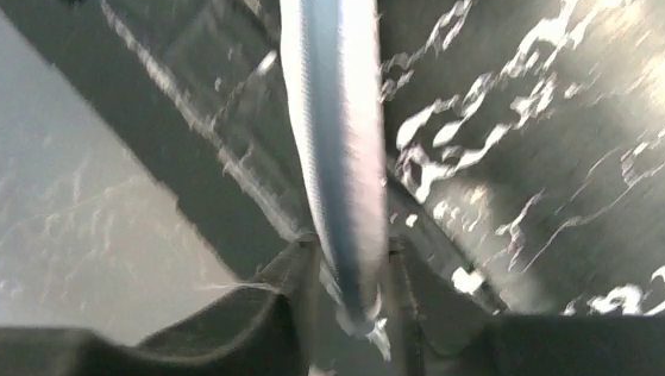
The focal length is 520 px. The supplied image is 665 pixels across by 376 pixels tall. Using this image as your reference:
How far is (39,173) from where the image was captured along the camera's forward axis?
1.243 feet

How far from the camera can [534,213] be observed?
0.266 m

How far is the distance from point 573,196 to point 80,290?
343 millimetres

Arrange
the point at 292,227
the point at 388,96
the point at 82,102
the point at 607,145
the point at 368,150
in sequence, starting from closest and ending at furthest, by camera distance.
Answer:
the point at 368,150
the point at 607,145
the point at 388,96
the point at 292,227
the point at 82,102

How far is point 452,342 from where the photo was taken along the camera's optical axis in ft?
0.237

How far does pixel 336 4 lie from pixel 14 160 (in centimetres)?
36.2

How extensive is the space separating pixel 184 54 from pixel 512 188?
208mm

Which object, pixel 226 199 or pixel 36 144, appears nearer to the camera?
pixel 226 199

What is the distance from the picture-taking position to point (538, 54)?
248 mm

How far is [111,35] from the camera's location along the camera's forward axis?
332 millimetres

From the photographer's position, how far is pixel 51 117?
36.3 cm

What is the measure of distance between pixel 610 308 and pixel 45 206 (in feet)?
1.234

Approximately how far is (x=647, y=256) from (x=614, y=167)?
0.050 metres

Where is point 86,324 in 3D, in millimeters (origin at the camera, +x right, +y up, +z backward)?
(-181, -101, -398)

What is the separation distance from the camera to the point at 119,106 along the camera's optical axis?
34.2 centimetres

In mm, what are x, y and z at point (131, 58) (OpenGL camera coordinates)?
(-124, 80, -331)

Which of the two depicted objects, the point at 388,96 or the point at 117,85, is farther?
the point at 117,85

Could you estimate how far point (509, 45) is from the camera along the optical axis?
252 millimetres

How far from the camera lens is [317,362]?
0.334 m

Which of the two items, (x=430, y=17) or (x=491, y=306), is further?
(x=491, y=306)

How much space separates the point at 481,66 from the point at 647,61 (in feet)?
0.257

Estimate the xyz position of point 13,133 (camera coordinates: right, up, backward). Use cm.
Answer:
(-22.2, 3.8, -37.9)

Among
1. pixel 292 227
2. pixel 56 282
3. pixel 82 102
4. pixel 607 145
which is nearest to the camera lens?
pixel 607 145
